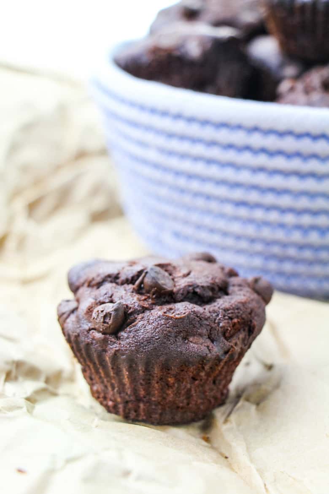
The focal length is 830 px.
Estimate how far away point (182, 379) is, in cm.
26.4
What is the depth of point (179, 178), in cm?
35.5
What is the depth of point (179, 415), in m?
0.28
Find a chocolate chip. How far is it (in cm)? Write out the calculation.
Location: (108, 317)
Edges: (93, 328), (124, 305)
Size in the image = sqrt((124 - 93)^2 + (328 - 305)^2) = 39 px
Actual size ≈ 1.2 cm
Depth = focal length * actual size / size in the image = 830 * 1.2 / 39 = 25.5 cm
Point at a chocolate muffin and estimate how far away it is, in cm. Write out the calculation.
Location: (161, 334)
Edges: (68, 340), (263, 323)
Size in the image = sqrt((263 - 68)^2 + (340 - 323)^2) = 196 px
Actual size ≈ 6.4 cm
Depth = focal length * actual size / size in the image = 830 * 6.4 / 196 = 27.1 cm
